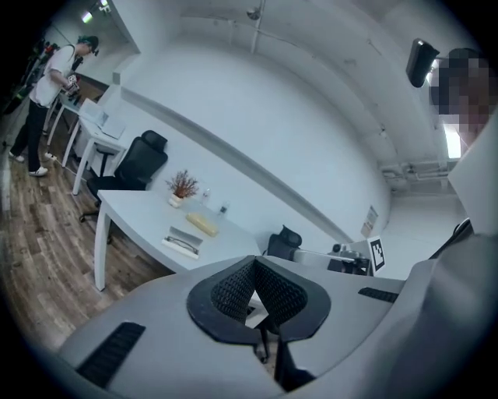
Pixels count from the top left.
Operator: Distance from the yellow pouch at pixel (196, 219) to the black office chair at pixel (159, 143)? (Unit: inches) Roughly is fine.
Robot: ~45 inches
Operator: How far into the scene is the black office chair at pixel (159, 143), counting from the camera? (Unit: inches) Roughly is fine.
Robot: Somewhere near 43 inches.
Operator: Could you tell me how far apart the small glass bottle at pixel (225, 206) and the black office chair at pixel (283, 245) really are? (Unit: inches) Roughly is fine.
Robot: That's roughly 32 inches.
